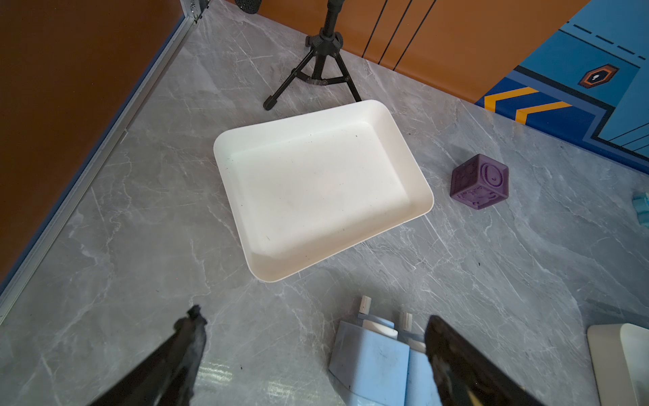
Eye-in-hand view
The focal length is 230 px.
### With col = 1 - int(2 * x / width), which index would the dark purple block located at x=481, y=178 get, column 1 or column 0?
column 0

### Were the dark purple block located at x=481, y=178 exchanged with an item placed at the very middle of the picture, in which direction, left or right, would the dark purple block located at x=481, y=178 be carried?
left

